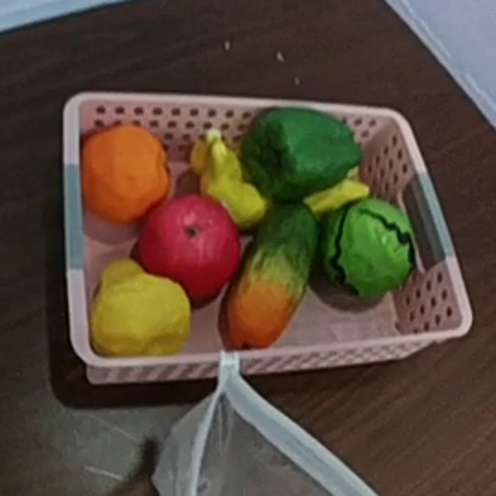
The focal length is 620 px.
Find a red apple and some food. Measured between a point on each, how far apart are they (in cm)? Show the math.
Red apple: pixel (188, 242), depth ≈ 43.2 cm
Food: pixel (229, 233), depth ≈ 44.5 cm
Gap across the image ≈ 3.0 cm
Depth gap = 44.5 - 43.2 = 1.3 cm
Straight-line distance = sqrt(gap across the image^2 + depth gap^2) = sqrt(3.0^2 + 1.3^2) = 3.3 cm
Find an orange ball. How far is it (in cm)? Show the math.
Location: (126, 174)
Opposite edges: (121, 124), (129, 223)
Size in the image = sqrt((129 - 121)^2 + (223 - 124)^2) = 99 px
True size ≈ 7.5 cm
Depth = focal length * true size / size in the image = 620 * 7.5 / 99 = 47.0 cm
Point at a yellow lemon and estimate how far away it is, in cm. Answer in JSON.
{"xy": [137, 308], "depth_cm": 40.3}
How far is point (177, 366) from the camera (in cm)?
39.4
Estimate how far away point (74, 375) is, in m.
0.44
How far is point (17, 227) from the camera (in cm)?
48.6
